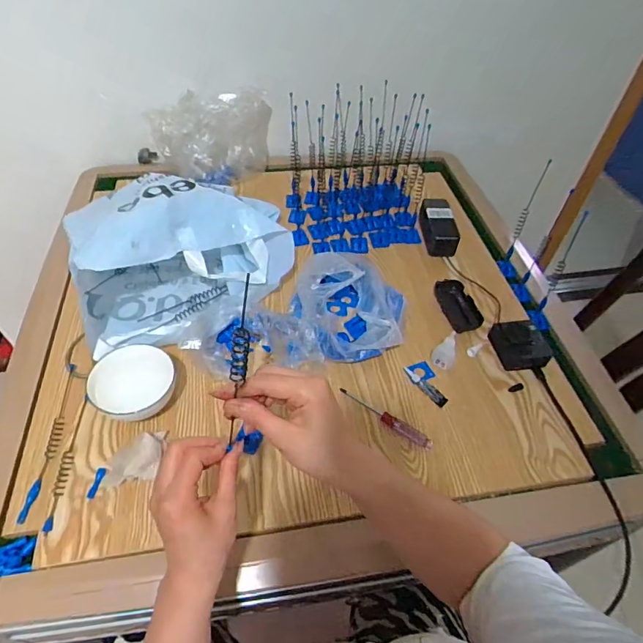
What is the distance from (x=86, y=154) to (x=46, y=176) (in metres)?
0.122

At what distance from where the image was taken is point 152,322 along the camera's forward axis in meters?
0.751

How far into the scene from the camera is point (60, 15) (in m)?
1.059

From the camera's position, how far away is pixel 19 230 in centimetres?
124.9

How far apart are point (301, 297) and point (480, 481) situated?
1.237ft

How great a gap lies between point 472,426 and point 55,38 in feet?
4.157

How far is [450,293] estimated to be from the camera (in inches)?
31.32

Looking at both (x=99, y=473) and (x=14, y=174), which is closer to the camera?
(x=99, y=473)

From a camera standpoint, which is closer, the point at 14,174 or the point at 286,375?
the point at 286,375

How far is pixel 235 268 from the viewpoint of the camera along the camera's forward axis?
79.4 centimetres

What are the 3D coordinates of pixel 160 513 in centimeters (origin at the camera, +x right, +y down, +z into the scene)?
(-12.4, 14.8, 34.8)

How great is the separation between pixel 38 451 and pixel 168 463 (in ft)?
1.147

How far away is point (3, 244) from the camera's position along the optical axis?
125.6 centimetres

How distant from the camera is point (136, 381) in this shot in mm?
614

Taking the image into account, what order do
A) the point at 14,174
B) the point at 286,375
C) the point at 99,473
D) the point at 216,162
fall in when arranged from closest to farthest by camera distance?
the point at 286,375, the point at 99,473, the point at 216,162, the point at 14,174

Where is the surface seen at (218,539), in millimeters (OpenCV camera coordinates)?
(-83, 175, 361)

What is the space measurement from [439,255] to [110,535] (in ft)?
2.324

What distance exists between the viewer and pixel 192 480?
14.19 inches

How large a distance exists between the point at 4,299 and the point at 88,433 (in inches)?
37.36

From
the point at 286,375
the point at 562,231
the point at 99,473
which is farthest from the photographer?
the point at 562,231

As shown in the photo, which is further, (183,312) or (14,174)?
(14,174)

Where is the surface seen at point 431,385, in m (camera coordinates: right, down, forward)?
(0.170, 0.099, 0.693)

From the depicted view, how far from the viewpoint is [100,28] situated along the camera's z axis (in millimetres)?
1085
